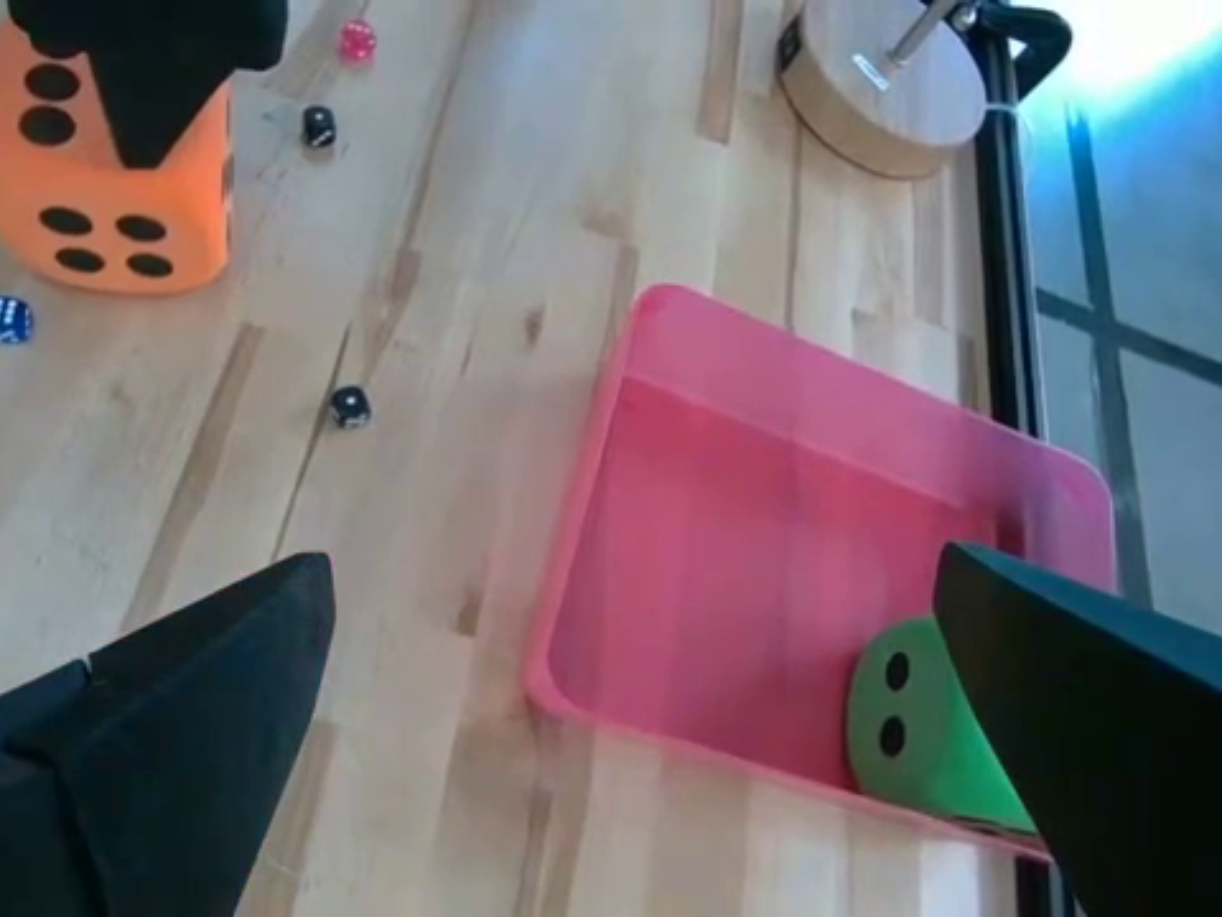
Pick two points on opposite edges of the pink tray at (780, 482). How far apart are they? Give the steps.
Real size ≈ 19.0 cm
Edges: (770, 779), (895, 380)
Apparent size = √((895 − 770)² + (779 − 380)²) = 418 px
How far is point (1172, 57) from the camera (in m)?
2.496
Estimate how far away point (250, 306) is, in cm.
37.0
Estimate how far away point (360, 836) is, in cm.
30.9
